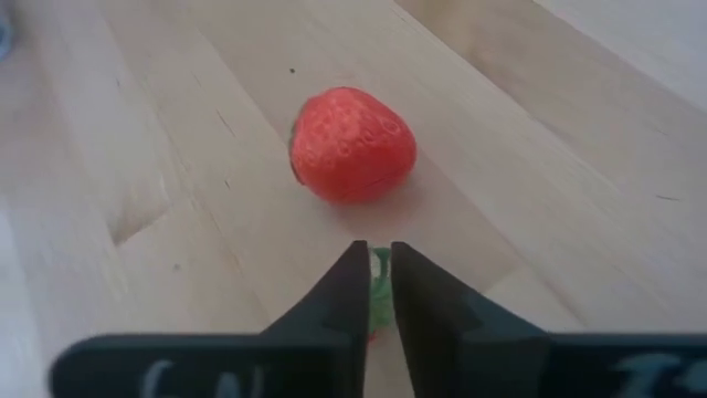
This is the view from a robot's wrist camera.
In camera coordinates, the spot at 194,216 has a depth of 0.17 meters.
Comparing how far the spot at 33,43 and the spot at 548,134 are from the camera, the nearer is the spot at 548,134.
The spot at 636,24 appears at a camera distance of 0.17 meters.
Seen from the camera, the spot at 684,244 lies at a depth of 0.13 meters.
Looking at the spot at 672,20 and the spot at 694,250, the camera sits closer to the spot at 694,250.
